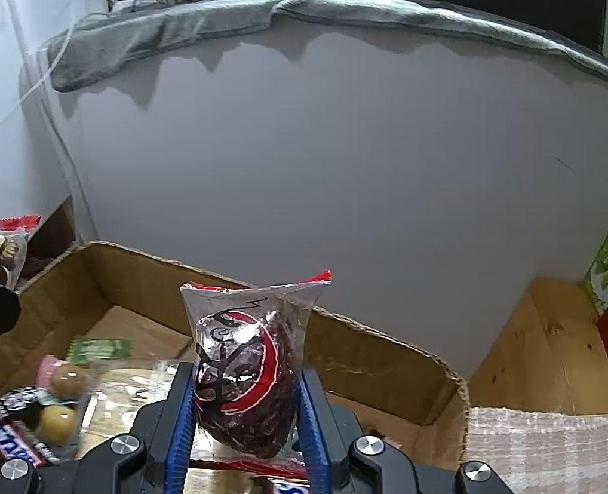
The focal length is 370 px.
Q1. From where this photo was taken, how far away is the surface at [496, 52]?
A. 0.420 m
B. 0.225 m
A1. A

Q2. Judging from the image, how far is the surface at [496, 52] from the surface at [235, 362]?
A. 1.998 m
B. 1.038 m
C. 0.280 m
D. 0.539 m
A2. D

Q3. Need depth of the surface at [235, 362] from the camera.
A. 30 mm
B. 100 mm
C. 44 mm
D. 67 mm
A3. B

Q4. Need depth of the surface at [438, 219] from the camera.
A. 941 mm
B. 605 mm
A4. B

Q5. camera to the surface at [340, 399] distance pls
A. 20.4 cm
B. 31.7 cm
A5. A

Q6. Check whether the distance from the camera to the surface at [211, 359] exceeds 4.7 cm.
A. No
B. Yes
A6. B

